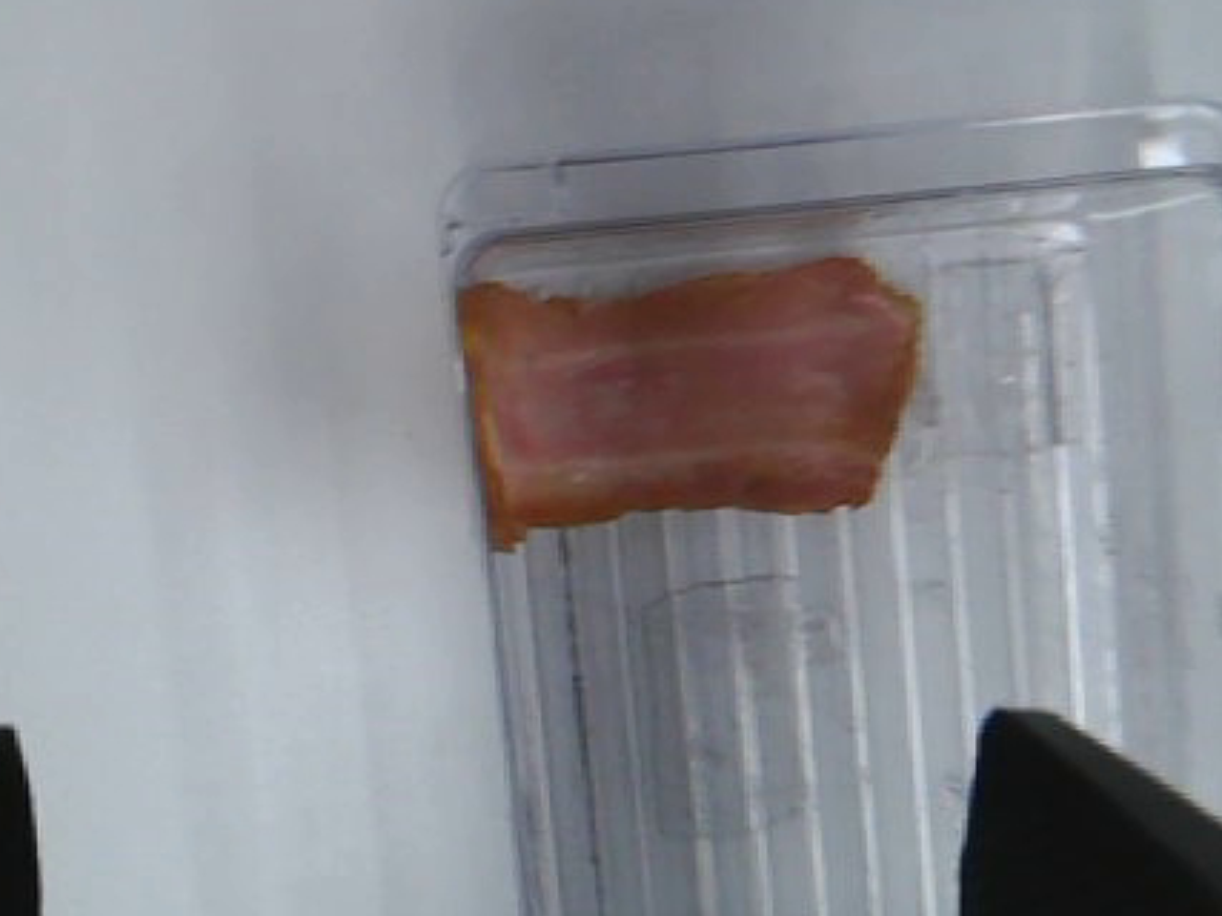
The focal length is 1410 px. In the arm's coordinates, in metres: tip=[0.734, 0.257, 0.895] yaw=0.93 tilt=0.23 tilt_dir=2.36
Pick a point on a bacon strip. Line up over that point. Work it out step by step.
Bacon strip: at (742, 387)
Where the gripper would land: (456, 498)
Error right in the picture ≈ 0.055 m
Error up in the picture ≈ 0.023 m
Picture right, in the arm's axes = (cos(yaw), sin(yaw)) = (cos(0.93), sin(0.93)) = (0.598, 0.802)
Picture up, in the arm's axes = (-sin(yaw), cos(yaw)) = (-0.802, 0.598)
Move = error right × picture right + error up × picture up = 0.055 × (0.598, 0.802) + 0.023 × (-0.802, 0.598) = (0.014, 0.058) m
New position = tip + move = (0.734, 0.257) + (0.014, 0.058) = (0.748, 0.315) m
Length of the move = √(0.014² + 0.058²) = 0.060 m
Lined up to begin with (within 0.02 m)? 0.060 ≥ 0.02, so no
